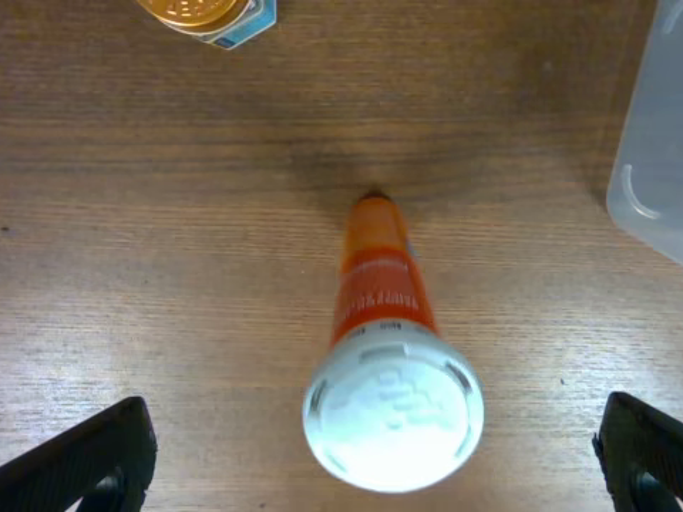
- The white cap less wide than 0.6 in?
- no
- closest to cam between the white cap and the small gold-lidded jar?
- the white cap
